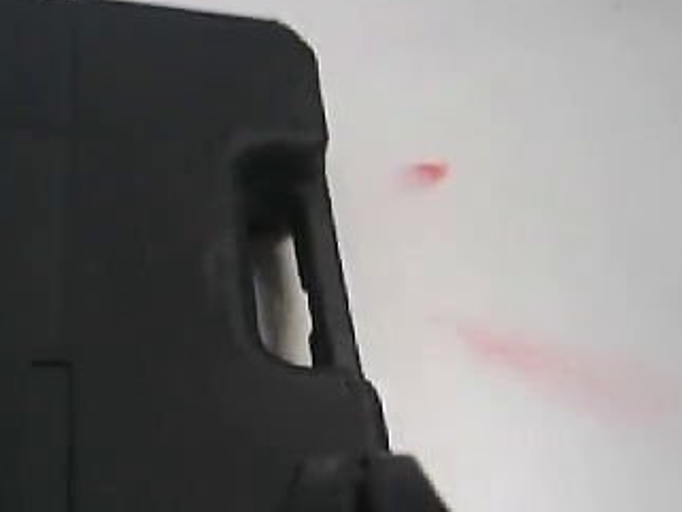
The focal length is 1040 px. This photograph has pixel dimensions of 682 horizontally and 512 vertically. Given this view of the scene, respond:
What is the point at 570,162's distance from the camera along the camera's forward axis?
545 millimetres

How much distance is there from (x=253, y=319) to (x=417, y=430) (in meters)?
0.096

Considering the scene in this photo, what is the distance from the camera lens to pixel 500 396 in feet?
1.422

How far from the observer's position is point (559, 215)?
0.516m

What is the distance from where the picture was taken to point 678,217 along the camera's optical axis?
1.767 feet

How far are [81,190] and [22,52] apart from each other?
72mm

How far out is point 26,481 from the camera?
29.2 centimetres

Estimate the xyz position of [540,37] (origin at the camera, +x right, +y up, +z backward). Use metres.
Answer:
(0.116, 0.127, -0.612)

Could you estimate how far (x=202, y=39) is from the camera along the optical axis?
17.23 inches

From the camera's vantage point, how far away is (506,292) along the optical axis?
0.474m

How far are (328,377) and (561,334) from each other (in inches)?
6.26

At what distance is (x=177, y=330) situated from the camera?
1.113 ft

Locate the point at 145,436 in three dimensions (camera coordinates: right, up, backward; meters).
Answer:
(-0.058, -0.054, -0.310)

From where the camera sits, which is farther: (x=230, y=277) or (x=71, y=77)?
(x=71, y=77)

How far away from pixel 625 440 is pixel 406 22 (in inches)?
10.62

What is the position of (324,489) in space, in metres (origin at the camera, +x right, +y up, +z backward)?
(-0.002, -0.024, -0.105)

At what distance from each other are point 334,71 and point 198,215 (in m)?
0.193

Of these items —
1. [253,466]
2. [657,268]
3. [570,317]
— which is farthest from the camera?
[657,268]

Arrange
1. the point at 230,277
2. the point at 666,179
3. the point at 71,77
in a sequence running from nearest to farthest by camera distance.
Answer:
the point at 230,277 → the point at 71,77 → the point at 666,179

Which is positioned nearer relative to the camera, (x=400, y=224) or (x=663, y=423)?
(x=663, y=423)

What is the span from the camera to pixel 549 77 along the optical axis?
1.931 ft

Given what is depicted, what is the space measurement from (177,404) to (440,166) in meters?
0.238

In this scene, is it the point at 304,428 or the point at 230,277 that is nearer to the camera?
the point at 304,428
